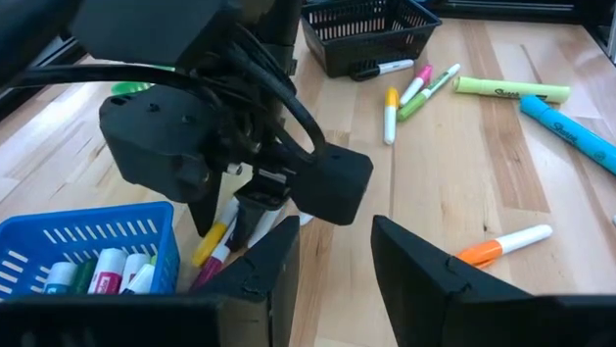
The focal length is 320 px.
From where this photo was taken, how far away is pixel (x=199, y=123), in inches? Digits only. 5.9
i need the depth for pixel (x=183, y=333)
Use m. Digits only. 0.036
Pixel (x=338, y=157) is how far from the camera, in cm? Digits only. 19.4
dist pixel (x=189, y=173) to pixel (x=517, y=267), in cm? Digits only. 23.9
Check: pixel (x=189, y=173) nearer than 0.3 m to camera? yes
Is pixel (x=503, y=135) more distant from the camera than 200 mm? yes
